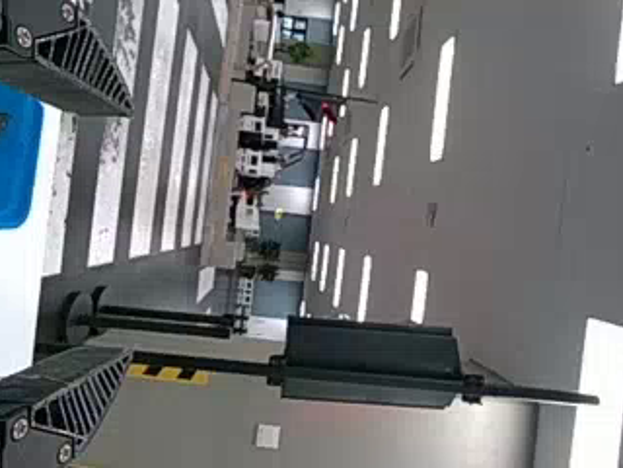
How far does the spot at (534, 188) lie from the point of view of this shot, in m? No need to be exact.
2.71 m
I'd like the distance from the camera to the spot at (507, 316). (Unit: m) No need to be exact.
2.86 m
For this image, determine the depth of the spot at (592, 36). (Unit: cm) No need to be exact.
237 cm
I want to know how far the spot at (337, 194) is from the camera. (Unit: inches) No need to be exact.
365 in
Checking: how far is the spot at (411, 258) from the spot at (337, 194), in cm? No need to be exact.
474 cm
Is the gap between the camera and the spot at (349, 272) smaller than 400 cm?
no
